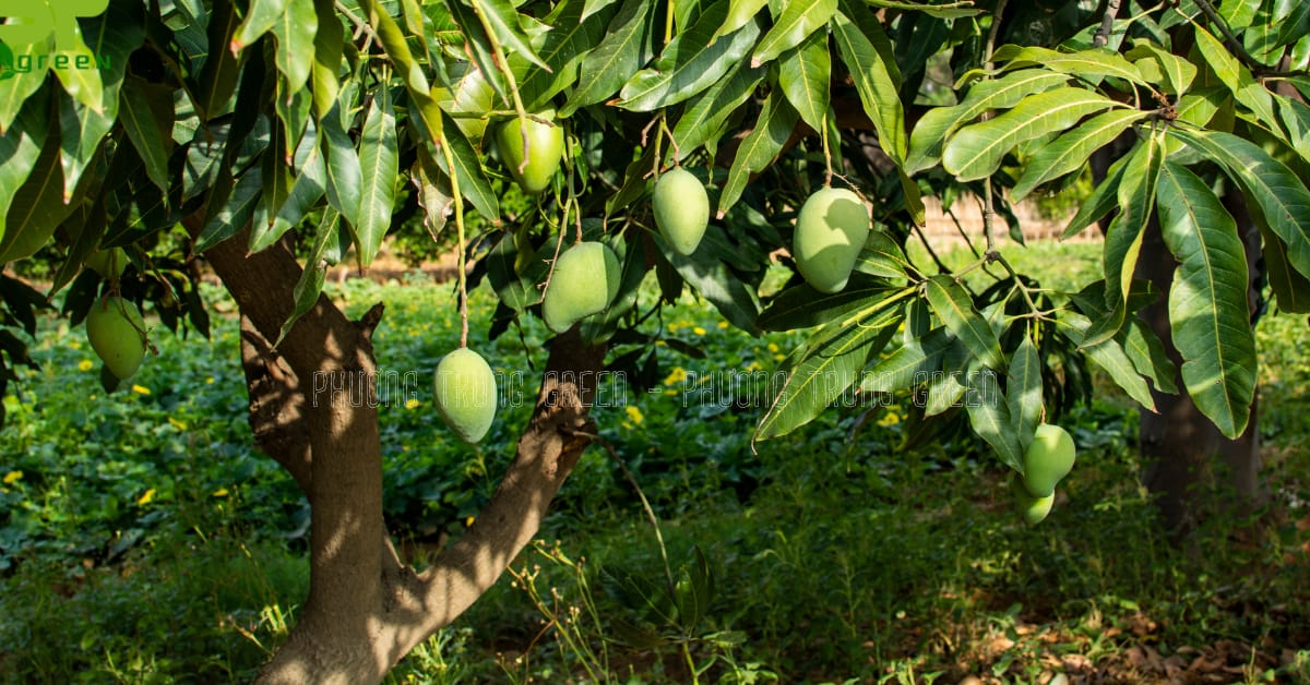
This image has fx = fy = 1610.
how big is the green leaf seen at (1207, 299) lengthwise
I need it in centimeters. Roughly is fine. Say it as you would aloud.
Twenty-four centimetres
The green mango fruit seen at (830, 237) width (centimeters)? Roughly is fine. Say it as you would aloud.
Seven centimetres
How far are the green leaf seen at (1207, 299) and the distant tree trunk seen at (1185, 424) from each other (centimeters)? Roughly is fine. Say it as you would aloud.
One hundred eighty-six centimetres
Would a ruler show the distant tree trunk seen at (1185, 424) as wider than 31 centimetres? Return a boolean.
False
